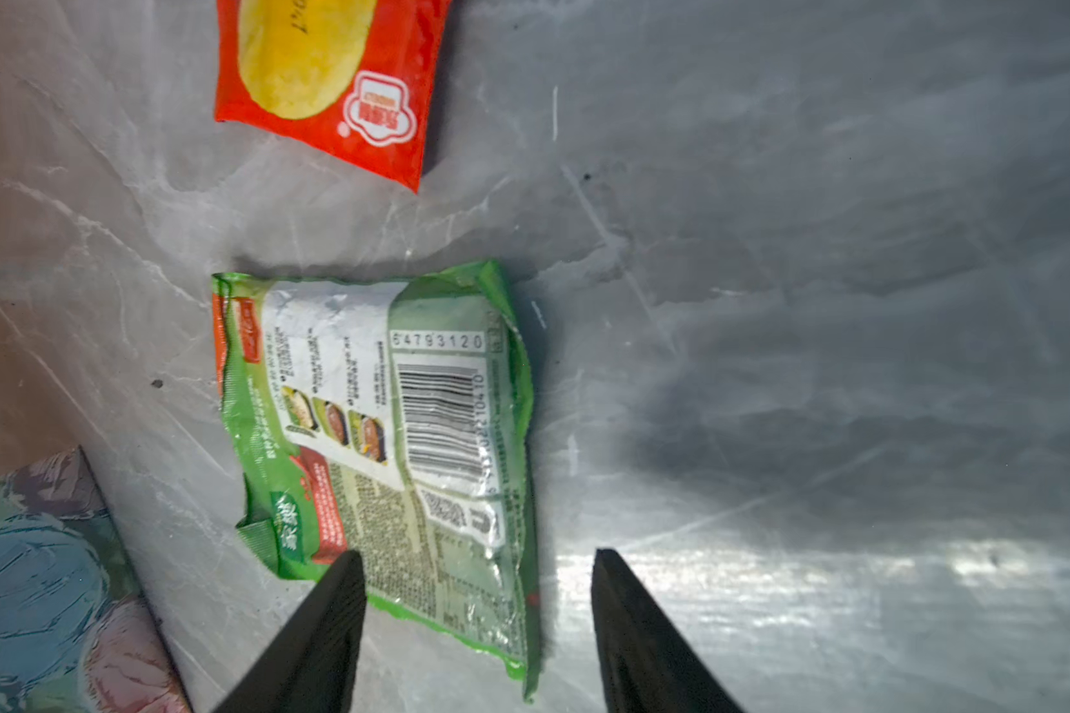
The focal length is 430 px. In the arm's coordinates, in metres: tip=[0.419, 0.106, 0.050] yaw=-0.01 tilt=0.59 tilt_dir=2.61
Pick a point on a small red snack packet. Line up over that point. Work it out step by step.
Small red snack packet: at (330, 18)
Where the gripper would land: (539, 499)
Gap right in the picture ~ -0.060 m
Gap up in the picture ~ 0.123 m
Picture right, in the arm's axes = (cos(yaw), sin(yaw)) = (cos(-0.01), sin(-0.01)) = (1.000, -0.010)
Picture up, in the arm's axes = (-sin(yaw), cos(yaw)) = (0.010, 1.000)
Move = gap right * picture right + gap up * picture up = -0.060 * (1.000, -0.010) + 0.123 * (0.010, 1.000) = (-0.059, 0.124) m
Goal = tip + move = (0.419, 0.106) + (-0.059, 0.124) = (0.360, 0.230) m
Distance to move = sqrt((-0.059)**2 + 0.124**2) = 0.137 m
Already lined up (within 0.02 m)? 0.137 >= 0.02, so no
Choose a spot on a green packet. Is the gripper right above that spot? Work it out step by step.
Green packet: at (377, 394)
Where the gripper would land: (539, 499)
Gap right in the picture ~ -0.049 m
Gap up in the picture ~ 0.024 m
Picture right, in the arm's axes = (cos(yaw), sin(yaw)) = (cos(-0.01), sin(-0.01)) = (1.000, -0.010)
Picture up, in the arm's axes = (-sin(yaw), cos(yaw)) = (0.010, 1.000)
Move = gap right * picture right + gap up * picture up = -0.049 * (1.000, -0.010) + 0.024 * (0.010, 1.000) = (-0.049, 0.024) m
Goal = tip + move = (0.419, 0.106) + (-0.049, 0.024) = (0.370, 0.130) m
Distance to move = sqrt((-0.049)**2 + 0.024**2) = 0.055 m
Lined up (within 0.02 m)? 0.055 >= 0.02, so no
